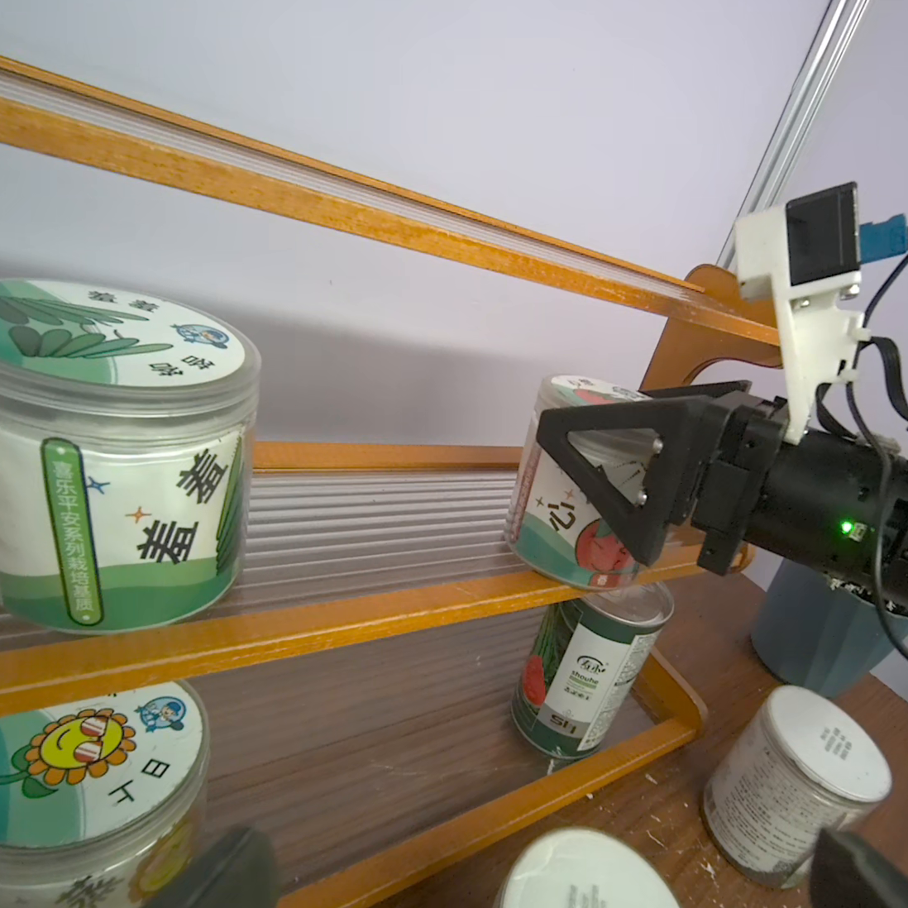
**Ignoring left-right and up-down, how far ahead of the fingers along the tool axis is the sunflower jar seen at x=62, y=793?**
~7.2 centimeters.

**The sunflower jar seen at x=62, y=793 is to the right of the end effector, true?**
No.

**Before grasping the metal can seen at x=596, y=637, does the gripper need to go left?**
No.

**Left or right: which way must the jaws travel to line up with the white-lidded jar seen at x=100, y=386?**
Left.

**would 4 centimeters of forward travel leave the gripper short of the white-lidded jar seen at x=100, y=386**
Yes.

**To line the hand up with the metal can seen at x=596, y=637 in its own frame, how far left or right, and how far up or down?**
3.8 centimeters right / 12.0 centimeters down.

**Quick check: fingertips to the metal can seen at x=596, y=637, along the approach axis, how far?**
~20.7 centimeters.

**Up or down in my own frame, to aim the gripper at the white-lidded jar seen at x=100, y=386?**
Up.

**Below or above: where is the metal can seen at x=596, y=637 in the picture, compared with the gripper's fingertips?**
Above.

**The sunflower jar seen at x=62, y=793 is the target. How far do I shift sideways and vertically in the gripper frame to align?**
16.5 centimeters left / 7.8 centimeters down.

